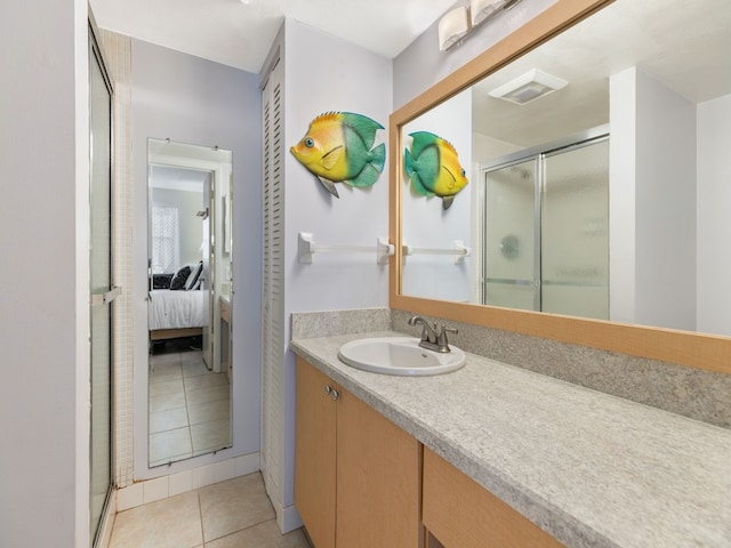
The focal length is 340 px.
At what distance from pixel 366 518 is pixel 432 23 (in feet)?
6.27

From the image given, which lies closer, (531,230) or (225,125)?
(531,230)

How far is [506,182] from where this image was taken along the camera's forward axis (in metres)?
1.28

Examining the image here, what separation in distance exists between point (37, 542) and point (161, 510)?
3.49 ft

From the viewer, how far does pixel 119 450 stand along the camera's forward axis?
5.32 feet

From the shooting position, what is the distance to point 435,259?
1.62 metres

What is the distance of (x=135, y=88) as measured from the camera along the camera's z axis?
1.64 m

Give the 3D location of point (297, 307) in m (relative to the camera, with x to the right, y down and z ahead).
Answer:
(-0.30, 0.15, 1.52)

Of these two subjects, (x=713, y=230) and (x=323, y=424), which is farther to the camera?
(x=323, y=424)

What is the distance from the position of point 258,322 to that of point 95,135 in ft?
3.65

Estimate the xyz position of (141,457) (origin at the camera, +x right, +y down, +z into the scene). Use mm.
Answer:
(-1105, 903, 1670)

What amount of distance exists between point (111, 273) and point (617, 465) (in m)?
1.92

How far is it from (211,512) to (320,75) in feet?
6.94

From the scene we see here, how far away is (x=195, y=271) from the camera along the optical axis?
1810 millimetres

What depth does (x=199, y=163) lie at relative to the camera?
5.91 ft

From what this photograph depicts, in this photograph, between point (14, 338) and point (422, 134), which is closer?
point (14, 338)

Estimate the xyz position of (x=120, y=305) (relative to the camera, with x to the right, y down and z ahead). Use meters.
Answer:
(-1.18, 0.15, 1.64)

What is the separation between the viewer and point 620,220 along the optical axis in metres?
0.91

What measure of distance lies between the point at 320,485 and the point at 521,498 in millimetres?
946

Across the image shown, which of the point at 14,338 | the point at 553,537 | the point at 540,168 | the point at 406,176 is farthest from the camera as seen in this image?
the point at 406,176

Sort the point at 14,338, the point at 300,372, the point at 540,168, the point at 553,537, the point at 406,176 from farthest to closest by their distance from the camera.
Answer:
the point at 406,176 > the point at 300,372 > the point at 540,168 > the point at 14,338 > the point at 553,537

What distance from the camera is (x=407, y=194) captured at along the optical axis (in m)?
1.72

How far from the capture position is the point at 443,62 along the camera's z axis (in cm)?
146
